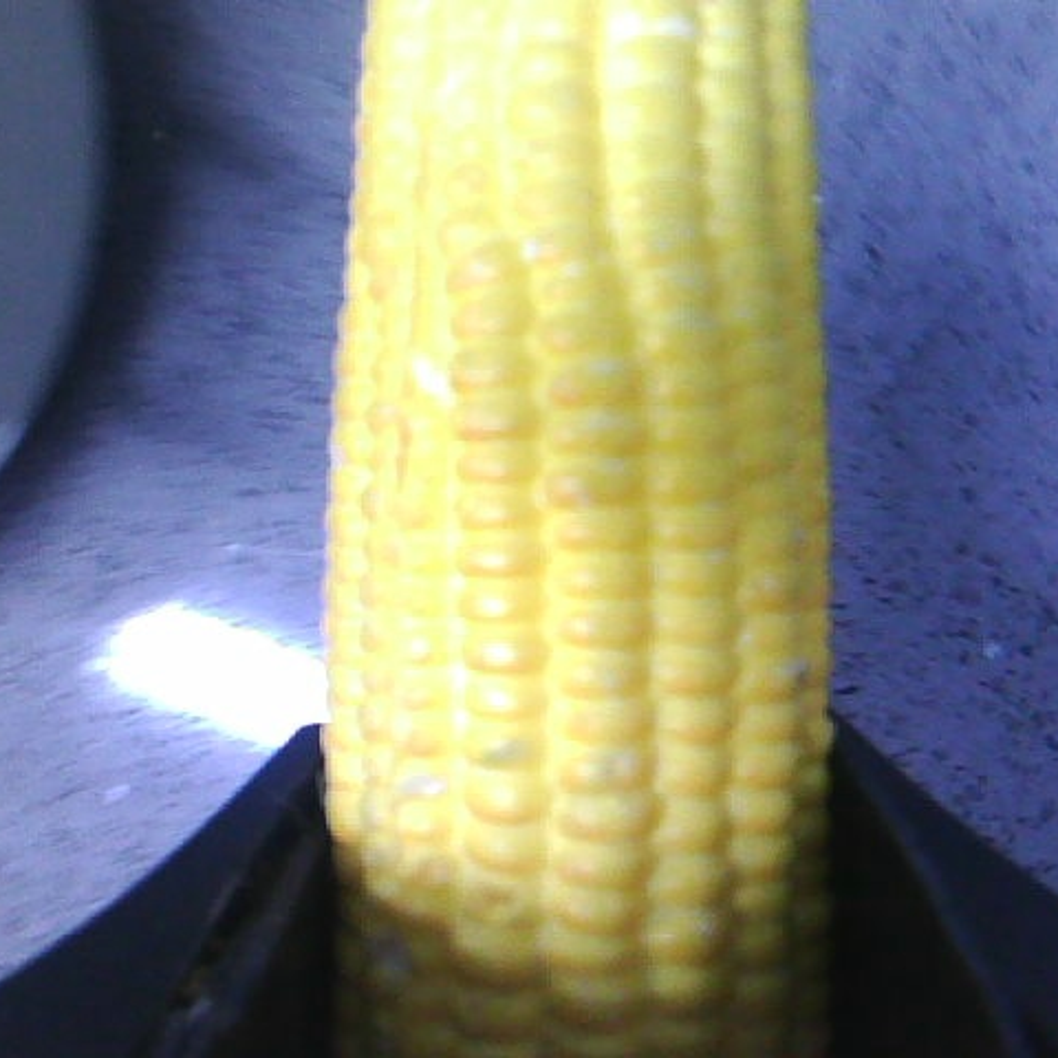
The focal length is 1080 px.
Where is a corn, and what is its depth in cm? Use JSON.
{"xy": [576, 739], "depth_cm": 8.0}
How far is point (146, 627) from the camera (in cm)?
25.5
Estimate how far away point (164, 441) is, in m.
0.257
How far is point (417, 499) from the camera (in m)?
0.084
